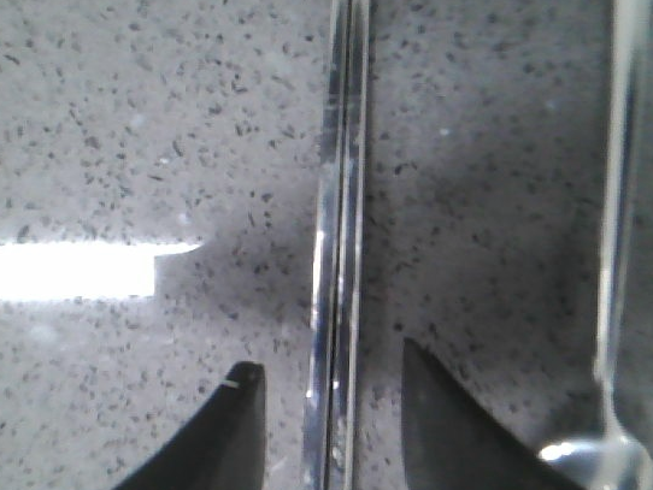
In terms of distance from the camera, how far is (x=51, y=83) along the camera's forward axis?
0.145 m

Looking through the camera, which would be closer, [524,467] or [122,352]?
[524,467]

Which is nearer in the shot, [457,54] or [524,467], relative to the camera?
[524,467]

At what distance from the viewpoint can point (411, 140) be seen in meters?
0.148

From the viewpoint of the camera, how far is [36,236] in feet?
0.498

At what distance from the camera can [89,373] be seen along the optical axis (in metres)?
0.159

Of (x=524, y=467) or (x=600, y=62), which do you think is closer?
(x=524, y=467)

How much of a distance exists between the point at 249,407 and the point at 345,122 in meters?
0.079

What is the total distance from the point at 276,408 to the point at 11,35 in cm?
11.4

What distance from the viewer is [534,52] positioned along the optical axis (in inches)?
5.69

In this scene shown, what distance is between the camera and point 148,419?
16.2 centimetres

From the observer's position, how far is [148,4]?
142 mm

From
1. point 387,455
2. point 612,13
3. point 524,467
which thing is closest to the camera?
point 524,467

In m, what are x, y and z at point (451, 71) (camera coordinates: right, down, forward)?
(0.030, -0.042, 0.145)

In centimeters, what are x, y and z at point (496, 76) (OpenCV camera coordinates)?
(4.2, -4.1, 14.6)

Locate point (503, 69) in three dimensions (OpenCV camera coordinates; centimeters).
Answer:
(4.3, -4.3, 14.5)

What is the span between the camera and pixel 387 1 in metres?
0.142

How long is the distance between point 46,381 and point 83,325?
0.062 feet

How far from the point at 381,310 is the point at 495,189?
1.68 inches

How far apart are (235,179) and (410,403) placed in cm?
7.3

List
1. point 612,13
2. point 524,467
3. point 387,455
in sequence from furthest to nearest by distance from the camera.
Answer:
point 387,455
point 612,13
point 524,467

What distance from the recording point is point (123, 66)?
14.4 centimetres

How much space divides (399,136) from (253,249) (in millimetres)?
47
